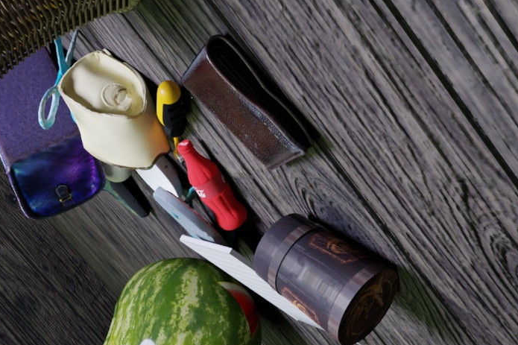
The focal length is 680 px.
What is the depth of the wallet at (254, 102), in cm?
57.9
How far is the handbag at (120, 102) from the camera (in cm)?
79.4
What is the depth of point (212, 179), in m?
0.75
